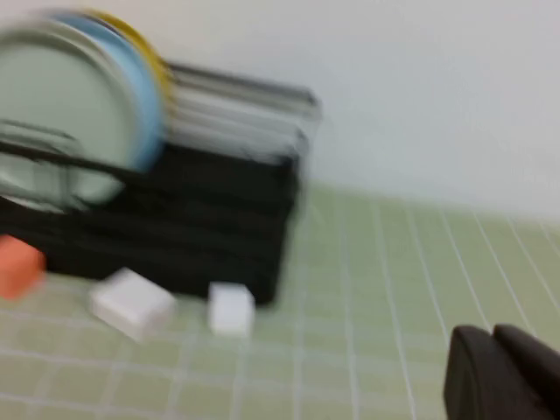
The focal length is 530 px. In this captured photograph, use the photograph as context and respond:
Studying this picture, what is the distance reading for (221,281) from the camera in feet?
1.621

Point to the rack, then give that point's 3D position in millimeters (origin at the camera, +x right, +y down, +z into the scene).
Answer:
(175, 227), at (-109, 7, 563)

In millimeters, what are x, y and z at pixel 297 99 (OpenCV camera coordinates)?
(26, -163, 707)

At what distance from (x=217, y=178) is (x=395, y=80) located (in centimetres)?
26.0

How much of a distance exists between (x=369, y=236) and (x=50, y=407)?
0.406 m

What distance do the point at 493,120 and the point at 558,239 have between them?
196 mm

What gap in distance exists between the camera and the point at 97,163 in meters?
0.445

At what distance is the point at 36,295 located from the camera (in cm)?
48.0

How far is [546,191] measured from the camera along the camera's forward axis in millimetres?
745

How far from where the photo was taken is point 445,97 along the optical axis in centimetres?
68.7

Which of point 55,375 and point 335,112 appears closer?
point 55,375

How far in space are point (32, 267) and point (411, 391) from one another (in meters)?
0.351

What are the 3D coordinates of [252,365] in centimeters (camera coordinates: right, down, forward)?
(-2.2, 12.3, 45.5)

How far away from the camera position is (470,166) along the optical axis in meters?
0.734

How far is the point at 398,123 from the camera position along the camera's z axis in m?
0.709

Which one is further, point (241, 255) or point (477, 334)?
point (241, 255)

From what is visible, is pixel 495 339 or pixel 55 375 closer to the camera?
pixel 495 339

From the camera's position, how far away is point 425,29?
2.124 feet
